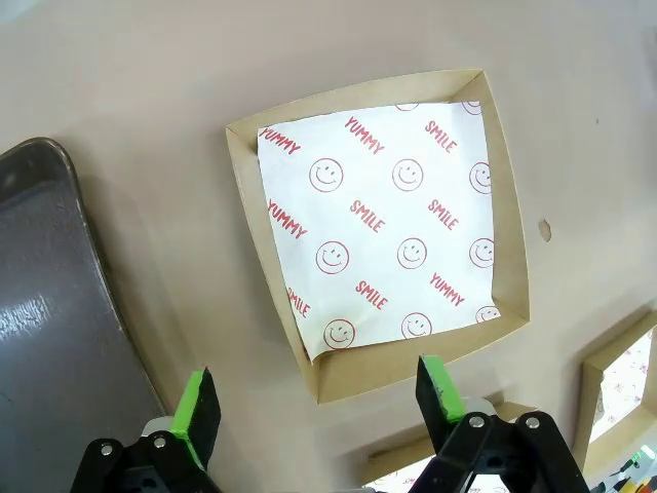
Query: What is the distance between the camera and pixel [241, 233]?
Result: Maybe 19.7 centimeters.
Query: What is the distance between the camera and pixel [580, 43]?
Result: Maybe 20.2 centimeters.
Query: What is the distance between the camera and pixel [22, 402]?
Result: Maybe 19.2 centimeters.
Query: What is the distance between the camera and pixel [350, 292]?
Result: Maybe 20.8 centimeters.
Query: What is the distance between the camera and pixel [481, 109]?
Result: Maybe 17.7 centimeters.
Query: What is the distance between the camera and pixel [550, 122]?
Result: Maybe 21.0 centimeters.
